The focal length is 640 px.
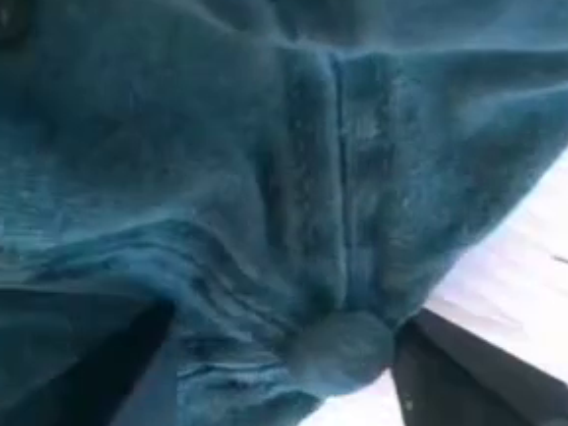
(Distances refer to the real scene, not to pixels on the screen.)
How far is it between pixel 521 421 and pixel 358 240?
0.04 meters

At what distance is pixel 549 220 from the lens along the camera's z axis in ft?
0.34

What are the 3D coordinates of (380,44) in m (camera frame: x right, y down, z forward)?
(0.014, -0.024, 0.095)

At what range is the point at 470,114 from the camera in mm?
101

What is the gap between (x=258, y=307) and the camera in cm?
10.5

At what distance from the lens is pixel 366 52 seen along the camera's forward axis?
0.10 meters

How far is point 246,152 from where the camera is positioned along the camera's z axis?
0.329ft

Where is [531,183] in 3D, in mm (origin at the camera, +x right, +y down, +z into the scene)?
(38, -4, 103)

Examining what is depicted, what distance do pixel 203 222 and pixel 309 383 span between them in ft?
0.11

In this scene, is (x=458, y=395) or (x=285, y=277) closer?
(x=458, y=395)

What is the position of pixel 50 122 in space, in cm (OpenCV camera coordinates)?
(-3.4, -1.3, 9.2)

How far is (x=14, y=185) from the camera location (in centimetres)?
8.9

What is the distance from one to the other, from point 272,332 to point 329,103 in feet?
0.13

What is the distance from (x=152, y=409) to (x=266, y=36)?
0.184 ft

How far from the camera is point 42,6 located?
0.288 feet

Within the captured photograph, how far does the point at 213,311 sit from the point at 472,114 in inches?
2.02

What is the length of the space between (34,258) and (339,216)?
4.8 cm

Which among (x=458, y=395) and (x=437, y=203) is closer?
(x=458, y=395)

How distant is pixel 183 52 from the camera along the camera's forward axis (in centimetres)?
9.5

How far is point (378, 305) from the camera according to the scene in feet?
0.36
